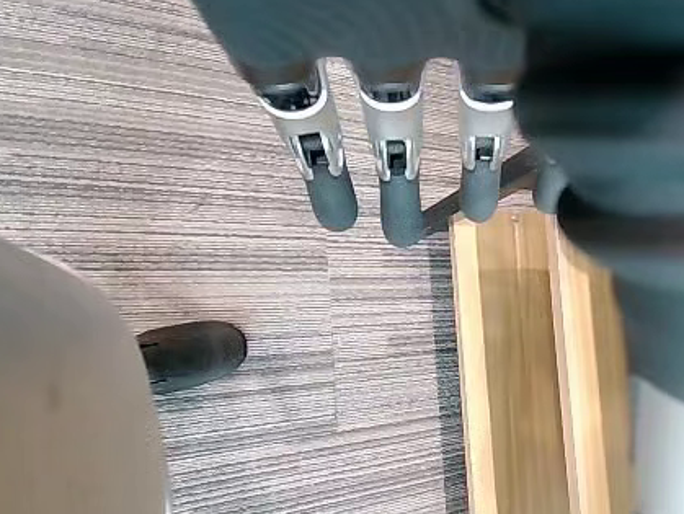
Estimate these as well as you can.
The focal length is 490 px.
How far does point (239,258) lie from the point of view of this shot? -> roughly 22.3 inches
If I'm looking through this camera, how far away is point (399,389)? -> roughly 23.5 inches
Estimate, in the real 3D scene, the distance from point (255,289) to point (297,297). -> roughly 1.9 inches
Out of point (322,7) and point (103,384), which is closer in? -> point (322,7)
Camera-to-point (255,289) range? -> roughly 22.3 inches
Please tell me the depth of point (297,297) as seen from the camera. -> roughly 22.8 inches
